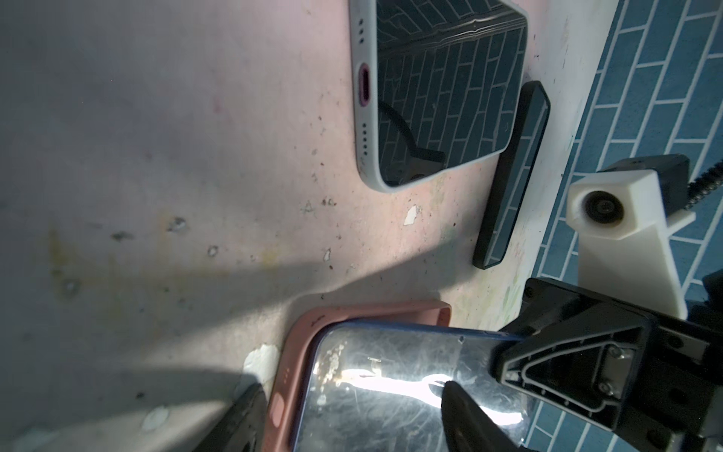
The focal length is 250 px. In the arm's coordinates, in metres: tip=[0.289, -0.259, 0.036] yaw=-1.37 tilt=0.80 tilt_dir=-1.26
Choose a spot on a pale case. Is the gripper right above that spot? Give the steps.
Pale case: at (441, 89)
Going straight down, the gripper lands at: (329, 376)
Error right in the image ≈ 0.071 m
Error up in the image ≈ 0.101 m
Image right, in the arm's axes = (cos(yaw), sin(yaw)) = (cos(-1.37), sin(-1.37)) = (0.199, -0.980)
Image up, in the arm's axes = (-sin(yaw), cos(yaw)) = (0.980, 0.199)
Move = error right · image right + error up · image up = 0.071 · (0.199, -0.980) + 0.101 · (0.980, 0.199) = (0.113, -0.049) m
Target = tip + move = (0.289, -0.259) + (0.113, -0.049) = (0.402, -0.308) m
Length of the move = √(0.113² + (-0.049)²) = 0.123 m
Lined up (within 0.02 m)? 0.123 ≥ 0.02, so no
